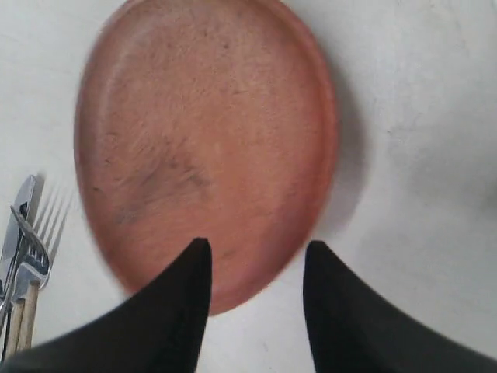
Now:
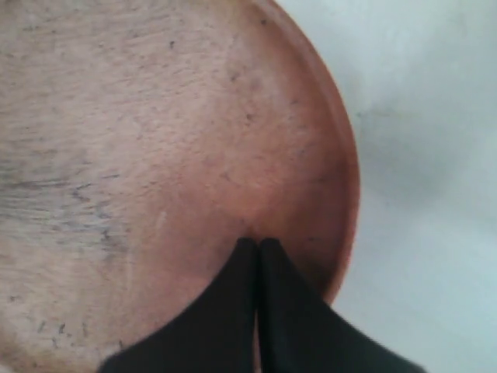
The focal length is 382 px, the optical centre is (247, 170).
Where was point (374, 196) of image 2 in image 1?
[418, 205]
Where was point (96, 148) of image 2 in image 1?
[213, 178]
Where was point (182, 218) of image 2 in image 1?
[267, 223]
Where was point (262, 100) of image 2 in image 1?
[313, 137]
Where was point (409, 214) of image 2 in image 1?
[452, 219]
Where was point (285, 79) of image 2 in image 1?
[327, 121]
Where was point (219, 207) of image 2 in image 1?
[291, 214]
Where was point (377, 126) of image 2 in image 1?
[412, 148]
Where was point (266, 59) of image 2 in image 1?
[313, 109]
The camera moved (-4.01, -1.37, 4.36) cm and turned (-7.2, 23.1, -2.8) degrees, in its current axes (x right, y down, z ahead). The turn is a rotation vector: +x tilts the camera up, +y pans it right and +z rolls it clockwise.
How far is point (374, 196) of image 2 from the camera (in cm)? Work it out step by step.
In image 1: (418, 205)
Lens distortion: small
With the camera's turn undone = (418, 205) rotated by (7.2, -23.1, 2.8) degrees = (253, 159)
Disparity in x = 253 - 374 = -121 px
Pixels from centre = 253 - 247 = 6 px
Depth = (focal length * move right - pixels from centre * move ahead) / disparity = (382 * (-4.01) - 6 * 4.36) / (-121) = (-1531.82 - 26.16) / (-121) = -1557.98 / (-121) = 12.9 cm
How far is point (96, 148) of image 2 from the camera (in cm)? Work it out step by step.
In image 1: (213, 178)
Lens distortion: small
With the camera's turn undone = (213, 178) rotated by (7.2, -23.1, 2.8) degrees = (42, 121)
Disparity in x = 42 - 96 = -54 px
Pixels from centre = 42 - 247 = -205 px
Depth = (focal length * move right - pixels from centre * move ahead) / disparity = (382 * (-4.01) - (-205) * 4.36) / (-54) = (-1531.82 - (-893.8)) / (-54) = -638.02 / (-54) = 11.8 cm
